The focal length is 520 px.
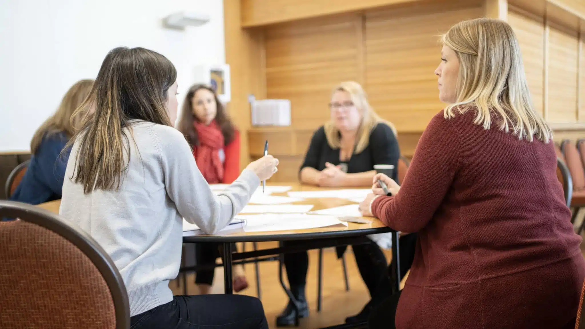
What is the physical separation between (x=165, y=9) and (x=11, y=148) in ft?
5.64

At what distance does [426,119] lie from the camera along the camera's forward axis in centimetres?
413

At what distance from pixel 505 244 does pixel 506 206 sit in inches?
3.5

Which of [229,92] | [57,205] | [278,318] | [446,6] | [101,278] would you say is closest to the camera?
[101,278]

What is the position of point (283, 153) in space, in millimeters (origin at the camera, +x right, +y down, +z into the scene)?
(-83, -102, 4684)

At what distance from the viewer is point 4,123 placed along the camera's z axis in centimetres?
339

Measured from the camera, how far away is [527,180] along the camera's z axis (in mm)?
1242

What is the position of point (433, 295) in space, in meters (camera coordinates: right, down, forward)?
(0.35, 0.32, 1.29)

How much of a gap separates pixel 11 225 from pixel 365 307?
5.98 ft

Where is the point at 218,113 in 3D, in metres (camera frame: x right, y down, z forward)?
(-0.49, -0.34, 3.46)

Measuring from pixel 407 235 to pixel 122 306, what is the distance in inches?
63.5

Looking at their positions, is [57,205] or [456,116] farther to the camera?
[57,205]

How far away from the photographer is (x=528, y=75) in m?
4.49

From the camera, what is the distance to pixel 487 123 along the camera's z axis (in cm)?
124

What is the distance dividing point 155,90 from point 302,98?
12.0 feet

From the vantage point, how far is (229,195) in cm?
144

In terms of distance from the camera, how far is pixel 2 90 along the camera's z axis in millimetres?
3377

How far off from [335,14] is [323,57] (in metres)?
0.44

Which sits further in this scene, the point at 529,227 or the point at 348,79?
the point at 348,79

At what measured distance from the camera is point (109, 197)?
1192 millimetres

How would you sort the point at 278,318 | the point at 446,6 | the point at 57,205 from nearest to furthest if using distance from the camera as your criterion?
the point at 57,205, the point at 278,318, the point at 446,6

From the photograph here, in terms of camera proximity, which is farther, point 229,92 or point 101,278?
point 229,92

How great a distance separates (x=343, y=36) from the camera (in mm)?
4602
